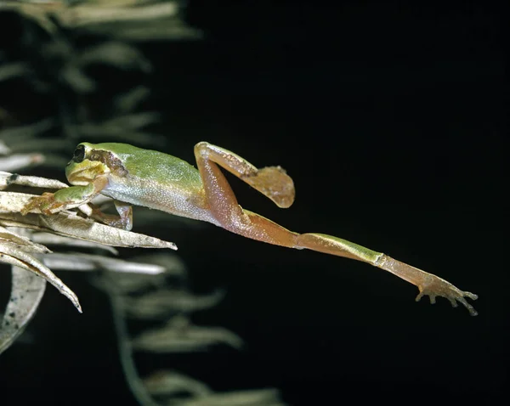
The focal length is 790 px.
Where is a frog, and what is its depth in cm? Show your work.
Pixel: (208, 202)
Endpoints: (69, 161), (477, 297)
Apparent size = sqrt((477 - 69)^2 + (297 - 161)^2) = 430 px
True size: about 10.7 cm
Depth = focal length * true size / apparent size = 790 * 10.7 / 430 = 19.7 cm
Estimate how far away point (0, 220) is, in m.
0.179
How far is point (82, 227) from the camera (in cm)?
17.6
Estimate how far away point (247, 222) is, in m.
0.198
